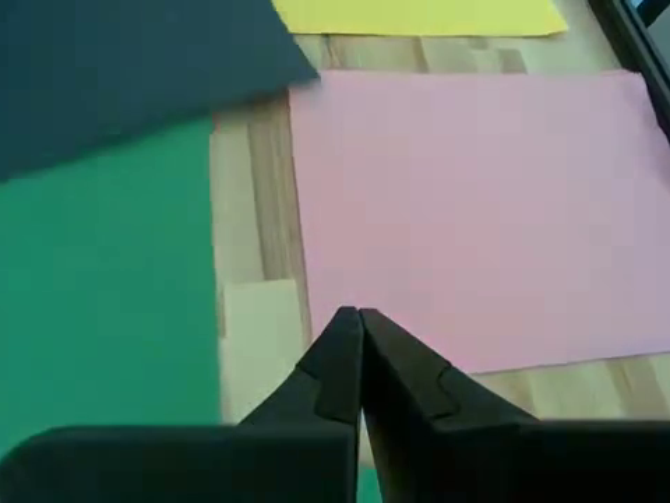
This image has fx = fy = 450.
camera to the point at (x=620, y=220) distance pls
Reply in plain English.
Roughly 33.6 cm.
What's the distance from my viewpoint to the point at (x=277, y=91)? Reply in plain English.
The depth is 33.4 cm.
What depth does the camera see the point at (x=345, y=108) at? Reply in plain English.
It's roughly 33.8 cm from the lens.
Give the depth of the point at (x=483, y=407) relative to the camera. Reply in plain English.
Approximately 6.3 cm.
